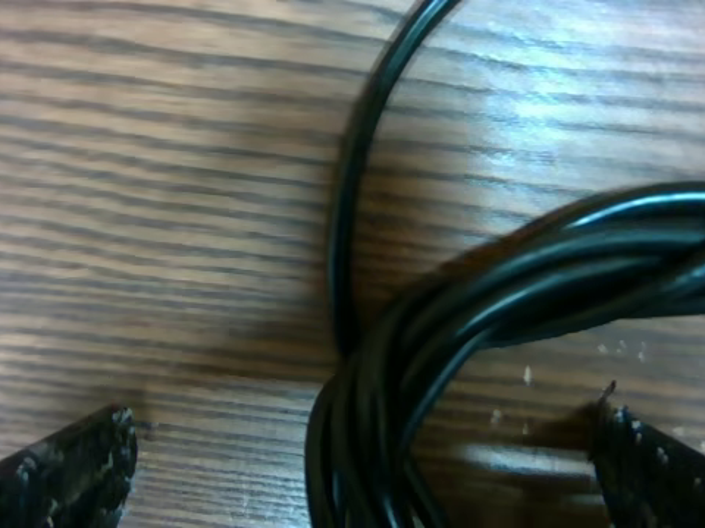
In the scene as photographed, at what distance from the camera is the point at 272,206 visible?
0.303ft

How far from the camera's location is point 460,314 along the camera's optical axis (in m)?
0.086

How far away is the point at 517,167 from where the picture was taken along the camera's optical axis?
8.6 cm

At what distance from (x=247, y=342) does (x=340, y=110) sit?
0.049 meters

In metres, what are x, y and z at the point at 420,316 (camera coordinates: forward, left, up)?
(0.089, -0.013, -0.010)

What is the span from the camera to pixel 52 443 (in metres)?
0.075

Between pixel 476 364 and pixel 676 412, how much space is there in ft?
0.136

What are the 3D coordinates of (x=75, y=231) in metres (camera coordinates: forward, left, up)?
(0.097, 0.055, 0.007)

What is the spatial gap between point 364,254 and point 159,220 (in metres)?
0.041

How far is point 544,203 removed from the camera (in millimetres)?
87

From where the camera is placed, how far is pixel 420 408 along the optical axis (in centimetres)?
8.8

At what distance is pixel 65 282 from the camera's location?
100mm

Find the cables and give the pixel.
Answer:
(605, 279)

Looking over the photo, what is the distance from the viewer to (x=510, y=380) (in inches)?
3.72

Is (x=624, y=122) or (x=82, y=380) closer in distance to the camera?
(x=624, y=122)

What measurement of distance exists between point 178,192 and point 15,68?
3.8cm
